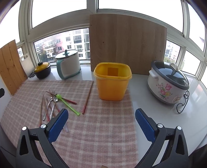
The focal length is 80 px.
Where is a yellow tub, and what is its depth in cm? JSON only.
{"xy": [112, 81], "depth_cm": 27.6}
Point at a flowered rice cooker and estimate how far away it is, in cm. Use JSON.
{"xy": [168, 85], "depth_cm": 26.3}
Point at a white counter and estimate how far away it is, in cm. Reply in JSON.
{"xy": [142, 101], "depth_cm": 36.0}
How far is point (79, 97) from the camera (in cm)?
38.1
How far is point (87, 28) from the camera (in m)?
0.477
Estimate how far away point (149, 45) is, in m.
0.415
